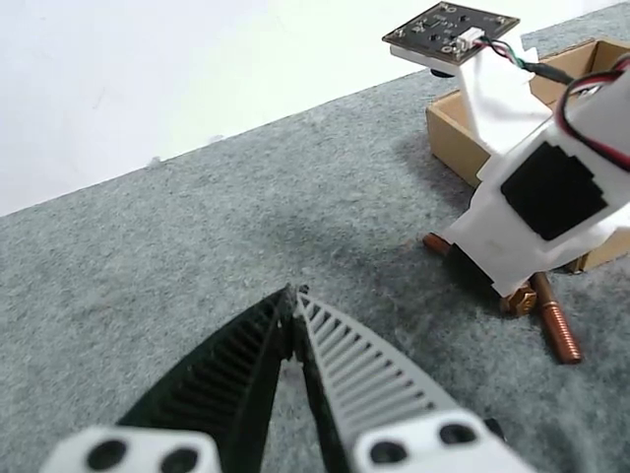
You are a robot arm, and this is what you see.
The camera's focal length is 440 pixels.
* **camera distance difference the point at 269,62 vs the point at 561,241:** 260 mm
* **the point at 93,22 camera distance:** 357 mm
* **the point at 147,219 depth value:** 372 mm
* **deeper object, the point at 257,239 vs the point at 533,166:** the point at 257,239
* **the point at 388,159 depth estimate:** 360 mm
